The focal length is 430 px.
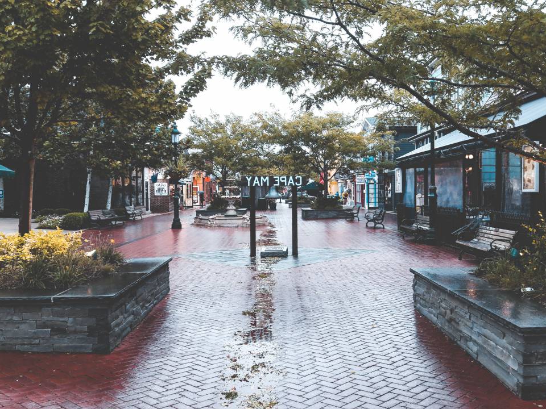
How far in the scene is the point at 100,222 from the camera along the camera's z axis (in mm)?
24061

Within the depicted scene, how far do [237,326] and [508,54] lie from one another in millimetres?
5082

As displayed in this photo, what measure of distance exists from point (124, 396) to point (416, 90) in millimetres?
5855

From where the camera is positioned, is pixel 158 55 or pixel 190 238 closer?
pixel 158 55

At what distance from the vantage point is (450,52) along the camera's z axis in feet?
19.2

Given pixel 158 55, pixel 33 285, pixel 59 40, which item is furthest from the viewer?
pixel 158 55

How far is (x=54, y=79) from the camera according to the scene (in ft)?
23.4

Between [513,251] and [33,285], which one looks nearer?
[33,285]

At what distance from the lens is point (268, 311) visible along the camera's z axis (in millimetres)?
6815

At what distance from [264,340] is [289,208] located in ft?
144

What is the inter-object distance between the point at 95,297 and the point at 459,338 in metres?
4.27

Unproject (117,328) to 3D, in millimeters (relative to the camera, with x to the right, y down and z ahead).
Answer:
(-1896, 1518, 5367)

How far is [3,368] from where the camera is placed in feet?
15.4

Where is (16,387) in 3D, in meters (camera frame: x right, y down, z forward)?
(-2.47, 1.76, 4.26)

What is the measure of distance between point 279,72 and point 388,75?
59.6 inches

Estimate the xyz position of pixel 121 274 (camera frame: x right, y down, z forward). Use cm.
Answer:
(-227, 104, 658)

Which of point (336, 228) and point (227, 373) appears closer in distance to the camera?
point (227, 373)

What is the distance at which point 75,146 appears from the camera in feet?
83.4

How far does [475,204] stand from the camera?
20209 mm

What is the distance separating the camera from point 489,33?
5250 millimetres

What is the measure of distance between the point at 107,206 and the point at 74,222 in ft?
23.4

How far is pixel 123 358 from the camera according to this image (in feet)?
16.4

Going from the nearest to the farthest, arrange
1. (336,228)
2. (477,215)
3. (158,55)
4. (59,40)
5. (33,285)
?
(33,285) → (59,40) → (158,55) → (477,215) → (336,228)
